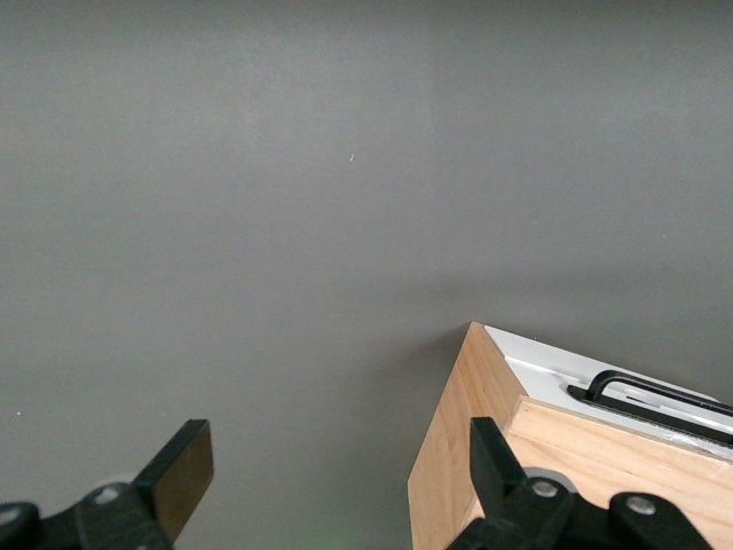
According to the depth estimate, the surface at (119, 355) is 60.1 cm from the camera.
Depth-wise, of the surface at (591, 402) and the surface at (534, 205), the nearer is the surface at (591, 402).
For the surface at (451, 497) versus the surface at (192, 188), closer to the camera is the surface at (451, 497).
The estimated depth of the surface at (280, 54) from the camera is 50.6 cm.
